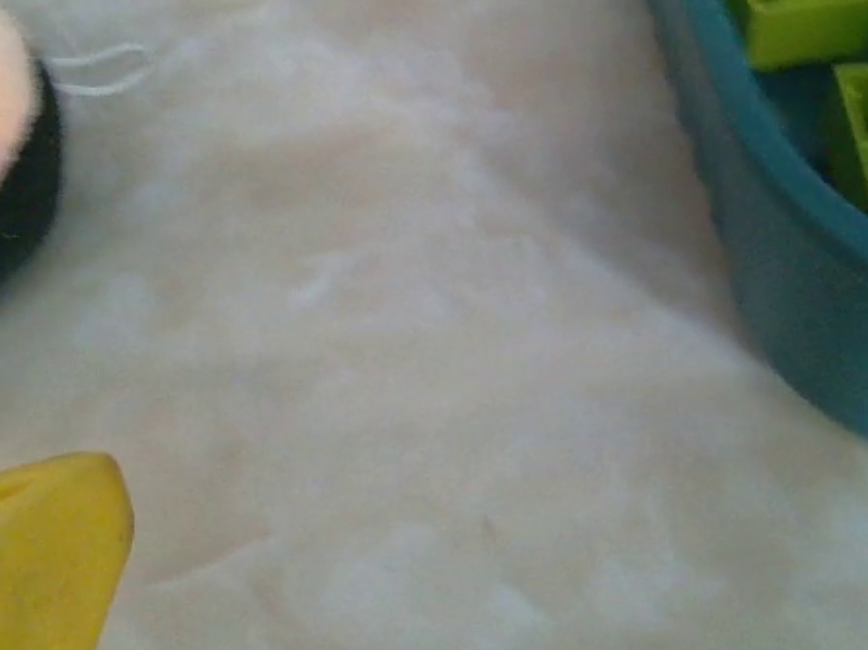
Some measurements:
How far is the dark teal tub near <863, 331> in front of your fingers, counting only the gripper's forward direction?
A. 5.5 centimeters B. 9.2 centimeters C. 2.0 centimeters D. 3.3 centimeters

C. 2.0 centimeters

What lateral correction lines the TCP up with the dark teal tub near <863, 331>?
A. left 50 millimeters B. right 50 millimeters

B. right 50 millimeters

